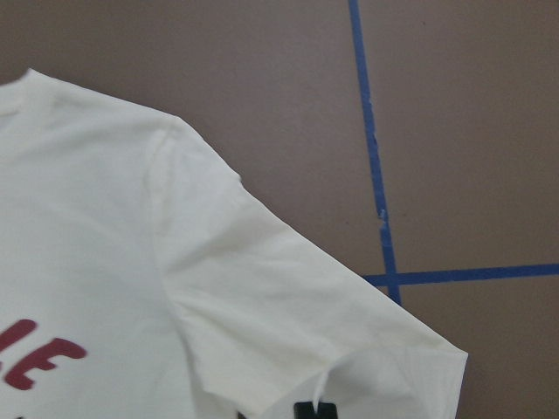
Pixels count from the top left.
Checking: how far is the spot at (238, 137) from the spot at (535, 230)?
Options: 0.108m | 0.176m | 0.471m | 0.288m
0.288m
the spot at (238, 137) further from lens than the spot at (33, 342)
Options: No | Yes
Yes
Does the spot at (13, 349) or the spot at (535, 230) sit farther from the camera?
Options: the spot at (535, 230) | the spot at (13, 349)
the spot at (535, 230)
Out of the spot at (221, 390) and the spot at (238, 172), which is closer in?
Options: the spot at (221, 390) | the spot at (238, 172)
the spot at (221, 390)
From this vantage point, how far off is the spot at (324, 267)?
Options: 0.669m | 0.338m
0.338m
